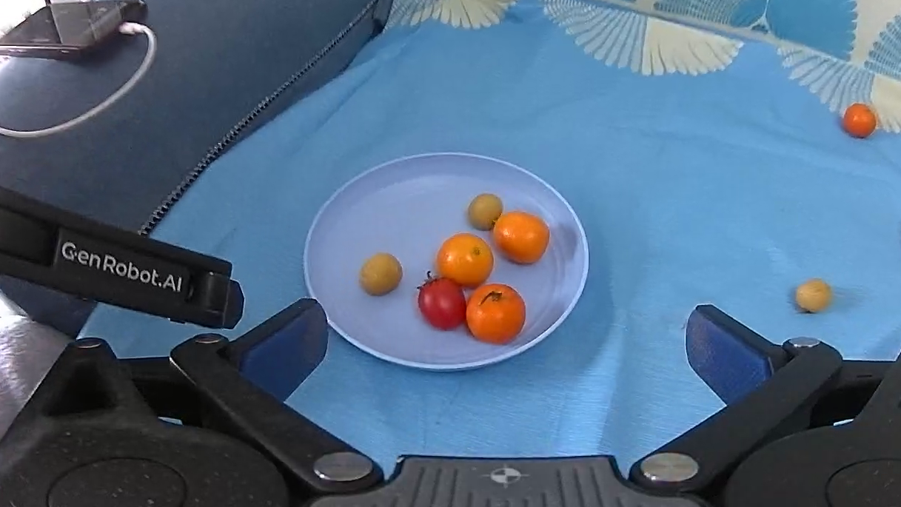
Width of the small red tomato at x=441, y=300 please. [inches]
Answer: 1.3 inches
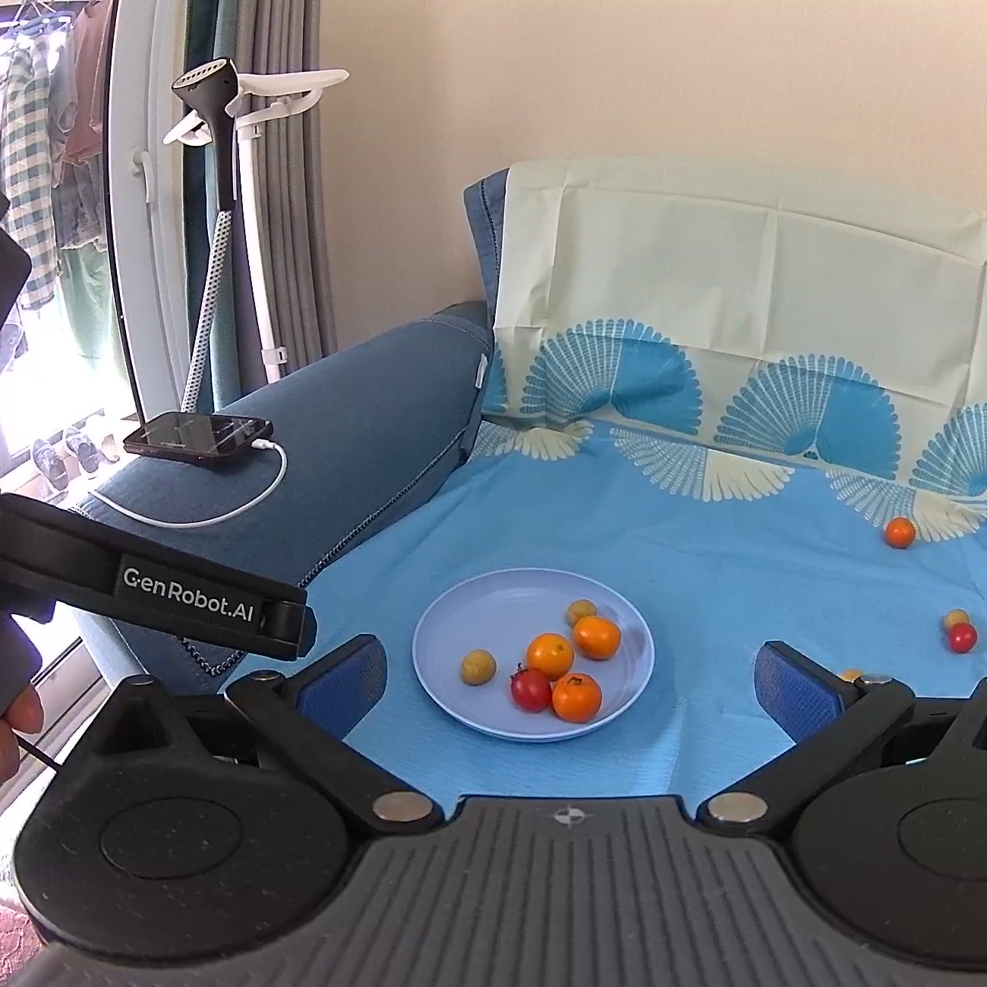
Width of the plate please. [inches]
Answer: 7.6 inches
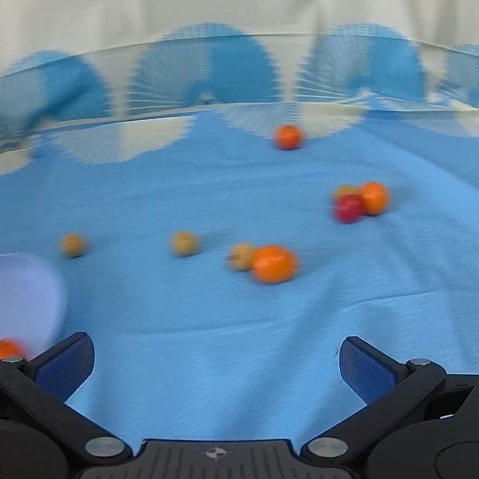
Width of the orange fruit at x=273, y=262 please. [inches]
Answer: 1.6 inches
